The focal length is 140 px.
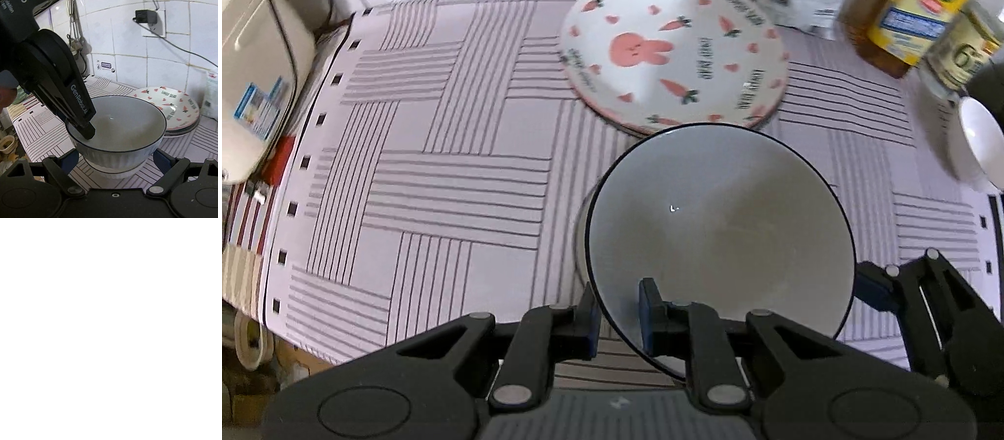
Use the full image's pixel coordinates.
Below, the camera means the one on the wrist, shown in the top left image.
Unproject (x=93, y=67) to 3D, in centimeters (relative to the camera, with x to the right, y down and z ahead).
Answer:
(-7.8, -21.2, 68.3)

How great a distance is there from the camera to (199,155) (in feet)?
0.786

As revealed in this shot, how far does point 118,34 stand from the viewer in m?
0.489

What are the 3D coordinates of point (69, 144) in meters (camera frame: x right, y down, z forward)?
(-0.099, 0.088, 0.323)

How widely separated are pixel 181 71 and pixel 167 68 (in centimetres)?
4.9

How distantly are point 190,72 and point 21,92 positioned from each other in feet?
2.447

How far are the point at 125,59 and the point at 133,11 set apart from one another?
0.200 metres

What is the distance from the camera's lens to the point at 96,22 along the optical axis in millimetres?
526

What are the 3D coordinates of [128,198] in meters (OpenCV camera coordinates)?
(0.008, 0.038, 0.049)

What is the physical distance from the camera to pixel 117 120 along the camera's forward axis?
0.592ft

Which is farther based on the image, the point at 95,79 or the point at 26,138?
the point at 95,79

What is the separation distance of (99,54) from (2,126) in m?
1.919

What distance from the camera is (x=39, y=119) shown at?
439 mm

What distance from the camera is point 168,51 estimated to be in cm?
39.2

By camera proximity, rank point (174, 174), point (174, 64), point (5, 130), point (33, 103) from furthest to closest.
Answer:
point (5, 130), point (33, 103), point (174, 64), point (174, 174)

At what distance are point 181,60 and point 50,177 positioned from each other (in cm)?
44.9

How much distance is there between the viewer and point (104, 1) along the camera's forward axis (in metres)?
0.440

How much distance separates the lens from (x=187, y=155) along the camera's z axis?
9.80 inches

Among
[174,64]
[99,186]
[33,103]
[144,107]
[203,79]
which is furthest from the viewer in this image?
[33,103]

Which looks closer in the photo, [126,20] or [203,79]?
[203,79]

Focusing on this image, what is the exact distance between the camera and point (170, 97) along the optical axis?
39.5 cm

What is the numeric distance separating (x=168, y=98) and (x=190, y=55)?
0.157 meters

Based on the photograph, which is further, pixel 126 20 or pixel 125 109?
pixel 126 20
